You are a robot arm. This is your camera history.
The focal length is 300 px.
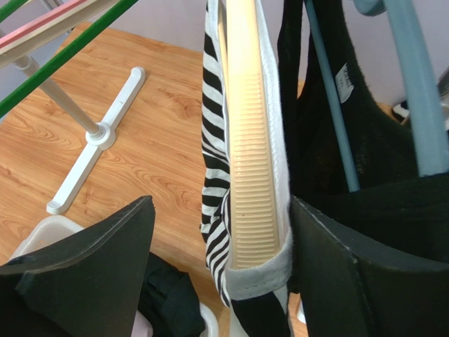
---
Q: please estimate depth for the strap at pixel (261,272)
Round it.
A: 12 cm.
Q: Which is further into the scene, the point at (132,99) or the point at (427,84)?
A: The point at (132,99).
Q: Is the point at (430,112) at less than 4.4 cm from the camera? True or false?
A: False.
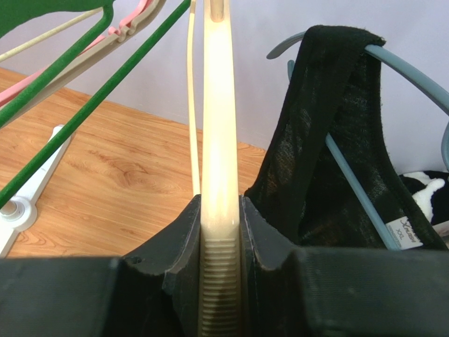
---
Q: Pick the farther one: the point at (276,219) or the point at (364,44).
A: The point at (276,219).
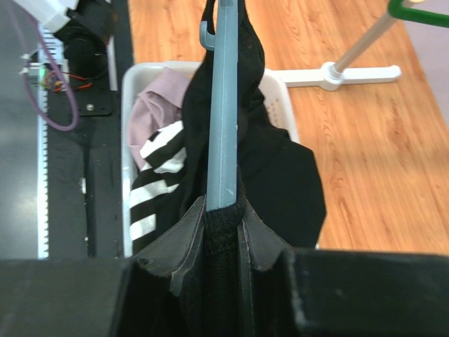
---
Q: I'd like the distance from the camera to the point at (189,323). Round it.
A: 7 cm.
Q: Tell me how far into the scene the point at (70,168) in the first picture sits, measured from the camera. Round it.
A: 65 cm.
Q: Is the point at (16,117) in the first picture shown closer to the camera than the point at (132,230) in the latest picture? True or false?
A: False.
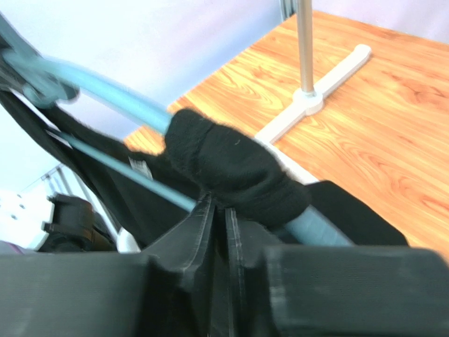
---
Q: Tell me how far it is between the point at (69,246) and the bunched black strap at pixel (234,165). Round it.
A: 39 cm.
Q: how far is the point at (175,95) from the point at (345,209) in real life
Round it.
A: 62 cm.
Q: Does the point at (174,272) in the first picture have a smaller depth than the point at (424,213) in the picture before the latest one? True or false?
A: True.
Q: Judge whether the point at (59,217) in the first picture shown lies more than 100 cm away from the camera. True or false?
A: False.
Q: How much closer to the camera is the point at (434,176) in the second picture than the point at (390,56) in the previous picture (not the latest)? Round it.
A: 19 cm.
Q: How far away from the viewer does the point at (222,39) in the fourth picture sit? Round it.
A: 81 cm.
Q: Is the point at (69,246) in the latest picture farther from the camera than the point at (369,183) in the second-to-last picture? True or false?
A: False.
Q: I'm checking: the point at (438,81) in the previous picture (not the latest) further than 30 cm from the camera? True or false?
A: True.
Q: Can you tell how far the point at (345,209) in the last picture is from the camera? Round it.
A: 30 cm.
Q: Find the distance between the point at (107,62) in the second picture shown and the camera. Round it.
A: 56 cm.
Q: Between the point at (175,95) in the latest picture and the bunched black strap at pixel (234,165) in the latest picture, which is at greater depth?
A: The point at (175,95) in the latest picture.
